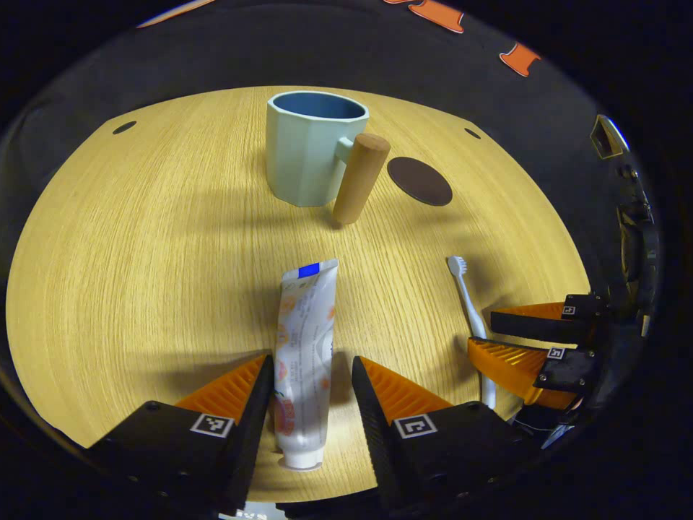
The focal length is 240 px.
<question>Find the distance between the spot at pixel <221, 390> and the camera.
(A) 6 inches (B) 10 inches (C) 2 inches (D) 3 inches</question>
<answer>(D)</answer>
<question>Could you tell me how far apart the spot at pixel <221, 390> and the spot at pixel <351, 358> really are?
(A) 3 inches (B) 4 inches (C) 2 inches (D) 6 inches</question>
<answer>(B)</answer>
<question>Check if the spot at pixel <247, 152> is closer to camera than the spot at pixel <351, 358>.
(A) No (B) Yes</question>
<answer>(A)</answer>
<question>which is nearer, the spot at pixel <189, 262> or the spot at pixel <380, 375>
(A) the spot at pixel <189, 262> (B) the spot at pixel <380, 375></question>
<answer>(B)</answer>
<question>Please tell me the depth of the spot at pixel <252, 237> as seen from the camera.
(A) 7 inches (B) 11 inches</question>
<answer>(A)</answer>
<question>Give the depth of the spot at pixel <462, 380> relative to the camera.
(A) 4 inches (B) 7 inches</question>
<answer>(B)</answer>
